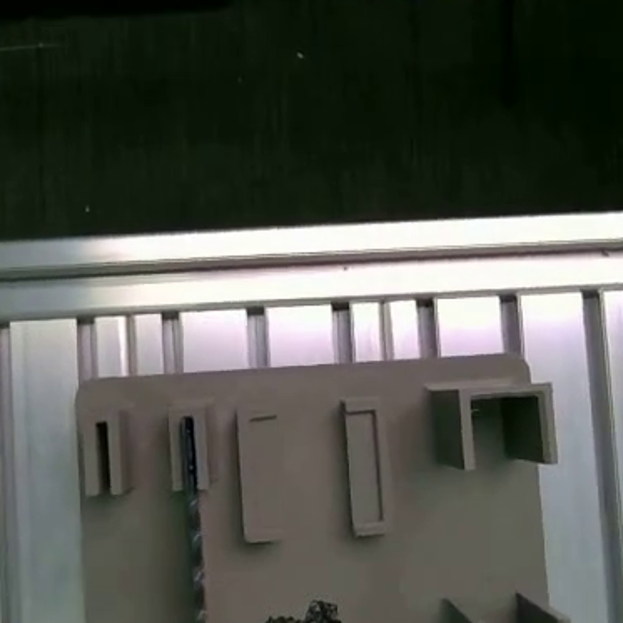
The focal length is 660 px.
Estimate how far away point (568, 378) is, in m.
0.309
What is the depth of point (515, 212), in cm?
112.6
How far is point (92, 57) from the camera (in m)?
1.125
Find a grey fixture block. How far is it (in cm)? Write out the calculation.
Pixel: (338, 493)
Endpoints: (83, 561), (542, 534)
Size in the image = √((542 − 83)² + (561 − 534)²) = 460 px
Actual size ≈ 20.7 cm
Depth = focal length × actual size ÷ size in the image = 660 × 20.7 ÷ 460 = 29.7 cm
